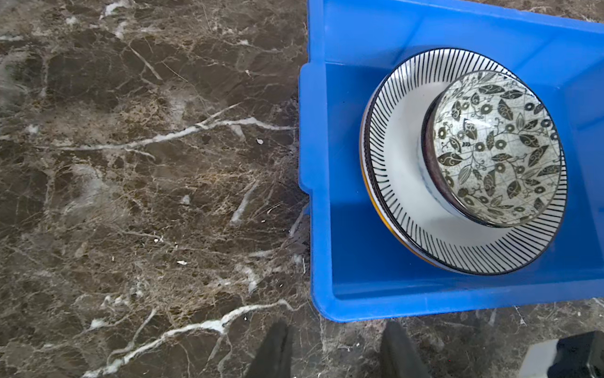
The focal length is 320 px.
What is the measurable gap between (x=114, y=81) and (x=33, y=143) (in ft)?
0.261

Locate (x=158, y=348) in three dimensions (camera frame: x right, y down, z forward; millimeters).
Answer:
(-110, 115, 271)

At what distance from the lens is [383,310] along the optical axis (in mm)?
198

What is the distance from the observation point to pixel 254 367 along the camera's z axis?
80 millimetres

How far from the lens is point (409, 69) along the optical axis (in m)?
0.286

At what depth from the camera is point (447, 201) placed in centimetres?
22.8

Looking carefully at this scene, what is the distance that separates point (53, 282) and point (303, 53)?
0.290 m

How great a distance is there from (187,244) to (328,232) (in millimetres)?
143

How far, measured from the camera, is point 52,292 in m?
0.271

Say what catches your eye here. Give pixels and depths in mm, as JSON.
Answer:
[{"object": "striped-rim plate", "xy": [400, 153], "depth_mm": 288}, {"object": "blue plastic bin", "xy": [522, 21], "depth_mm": 266}, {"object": "black-white floral bowl", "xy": [493, 143], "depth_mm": 272}]

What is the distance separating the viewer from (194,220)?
0.293m

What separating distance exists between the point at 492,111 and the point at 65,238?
1.225 feet

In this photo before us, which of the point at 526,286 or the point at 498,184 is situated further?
the point at 498,184

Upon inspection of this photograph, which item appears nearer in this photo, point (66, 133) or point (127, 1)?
point (66, 133)

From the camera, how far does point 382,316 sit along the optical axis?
0.198 metres

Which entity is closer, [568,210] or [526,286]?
[526,286]

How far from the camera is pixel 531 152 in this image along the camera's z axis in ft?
0.823

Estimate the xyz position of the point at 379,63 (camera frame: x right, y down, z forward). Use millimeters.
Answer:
(86, -130, 332)
